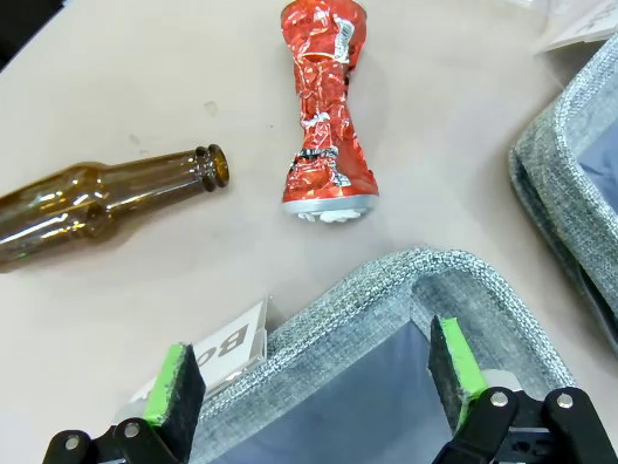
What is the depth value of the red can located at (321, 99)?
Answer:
21.2 centimeters
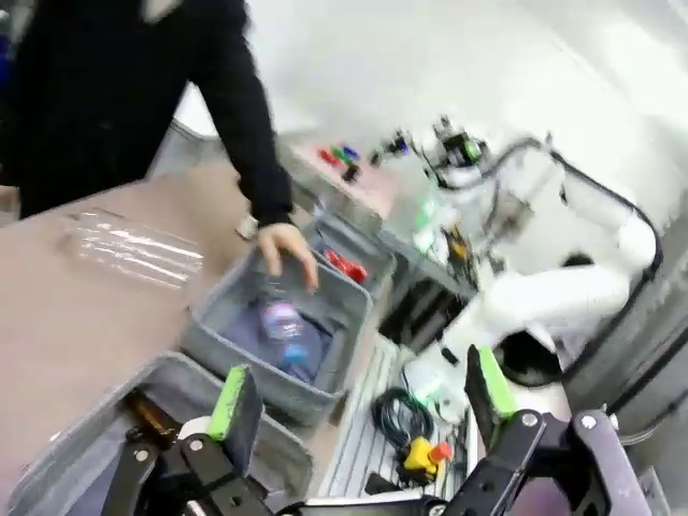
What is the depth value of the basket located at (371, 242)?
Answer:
104.2 centimeters
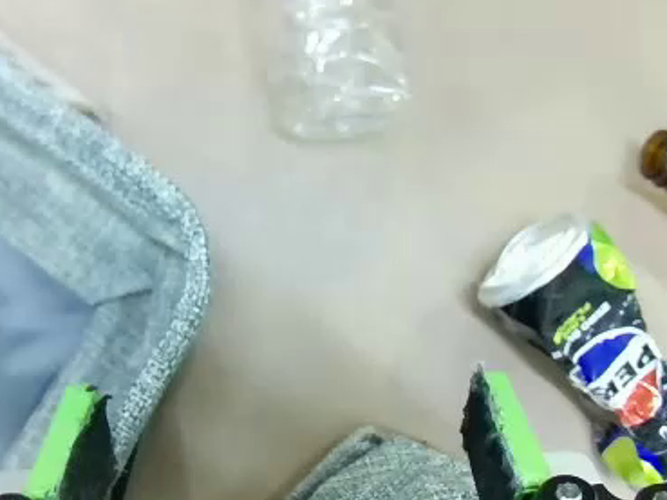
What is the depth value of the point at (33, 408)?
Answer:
23.5 centimeters
